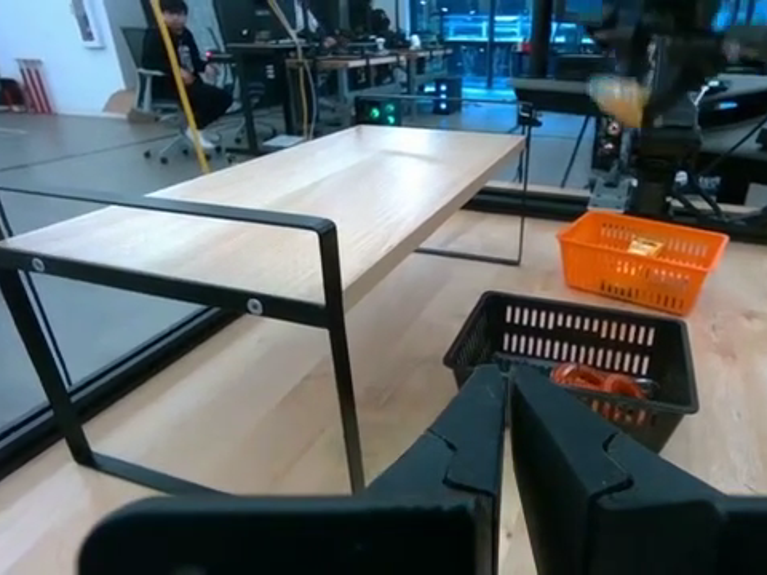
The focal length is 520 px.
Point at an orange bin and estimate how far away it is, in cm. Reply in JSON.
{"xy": [657, 280], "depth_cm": 50.9}
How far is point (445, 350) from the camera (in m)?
0.454
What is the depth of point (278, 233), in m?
0.287
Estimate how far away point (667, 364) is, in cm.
38.3
